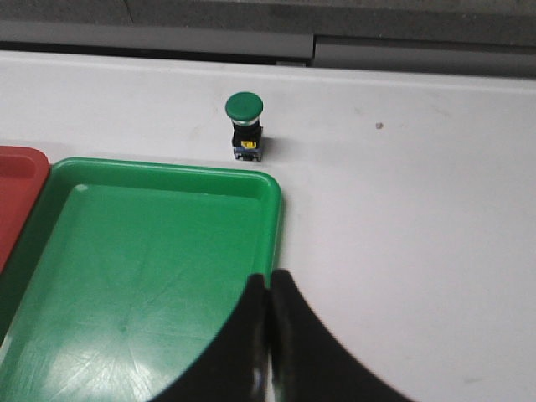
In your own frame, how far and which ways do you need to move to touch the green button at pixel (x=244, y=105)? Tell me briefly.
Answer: I'd say 0.026 m left, 0.008 m up and 0.314 m forward.
